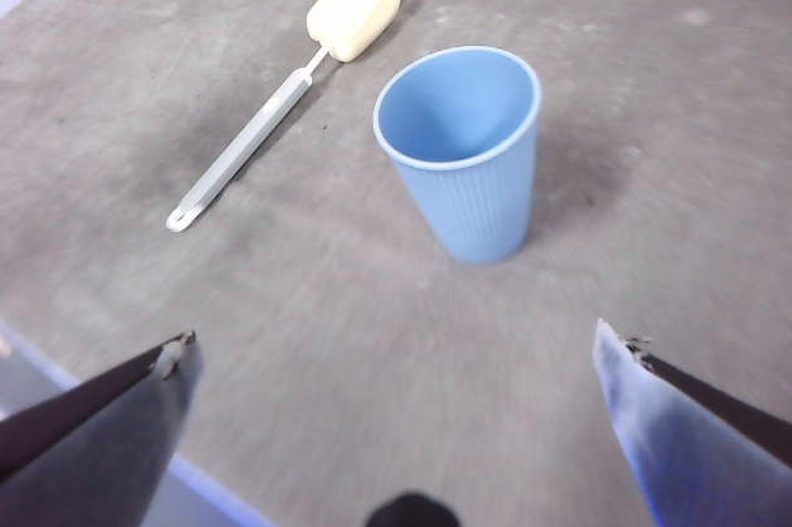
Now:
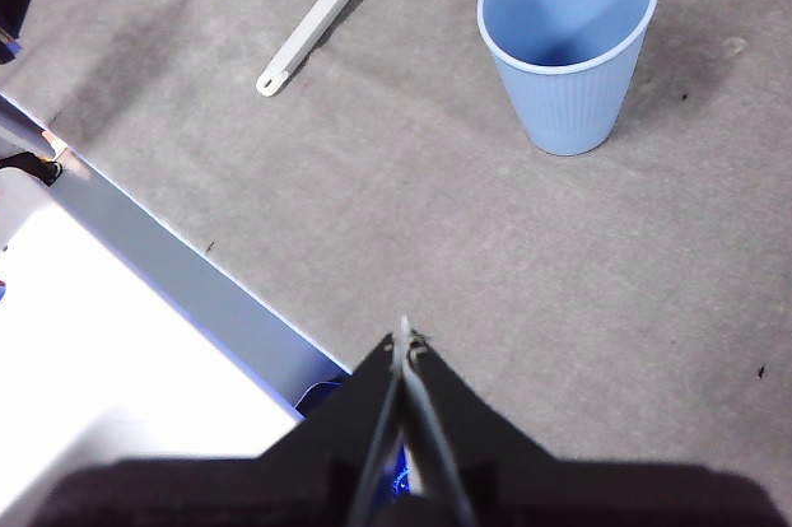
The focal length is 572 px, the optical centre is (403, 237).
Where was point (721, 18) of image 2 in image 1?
[611, 132]
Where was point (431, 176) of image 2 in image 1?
[348, 295]
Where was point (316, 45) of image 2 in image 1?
[232, 179]
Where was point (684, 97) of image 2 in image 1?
[590, 203]
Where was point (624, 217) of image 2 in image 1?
[548, 319]
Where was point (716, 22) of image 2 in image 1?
[607, 136]
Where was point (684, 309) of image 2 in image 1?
hidden
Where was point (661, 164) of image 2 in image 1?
[577, 265]
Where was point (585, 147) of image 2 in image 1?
[500, 254]
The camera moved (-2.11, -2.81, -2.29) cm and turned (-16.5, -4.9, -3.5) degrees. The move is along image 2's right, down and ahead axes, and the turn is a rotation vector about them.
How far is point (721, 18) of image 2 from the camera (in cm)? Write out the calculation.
Match in image 1: (611, 132)
Lens distortion: small
With the camera's turn undone = (611, 132) rotated by (16.5, 4.9, 3.5) degrees = (706, -44)
Disparity in y = -44 - 18 = -62 px
Pixels from centre = -44 - 237 = -281 px
Depth = (focal length * move down - pixels from centre * move ahead) / disparity = (572 * (-2.81) - (-281) * (-2.29)) / (-62) = (-1607.32 - 643.49) / (-62) = -2250.81 / (-62) = 36.3 cm
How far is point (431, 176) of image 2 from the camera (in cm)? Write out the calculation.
Match in image 1: (348, 295)
Lens distortion: small
With the camera's turn undone = (348, 295) rotated by (16.5, 4.9, 3.5) degrees = (399, 127)
Disparity in y = 127 - 176 = -49 px
Pixels from centre = 127 - 237 = -110 px
Depth = (focal length * move down - pixels from centre * move ahead) / disparity = (572 * (-2.81) - (-110) * (-2.29)) / (-49) = (-1607.32 - 251.9) / (-49) = -1859.22 / (-49) = 37.9 cm
